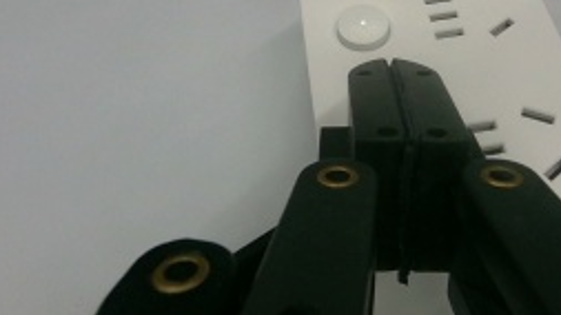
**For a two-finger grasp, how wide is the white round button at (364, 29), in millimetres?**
about 15 mm

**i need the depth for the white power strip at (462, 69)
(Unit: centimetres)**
about 12.6 cm

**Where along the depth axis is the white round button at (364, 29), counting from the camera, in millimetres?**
about 134 mm

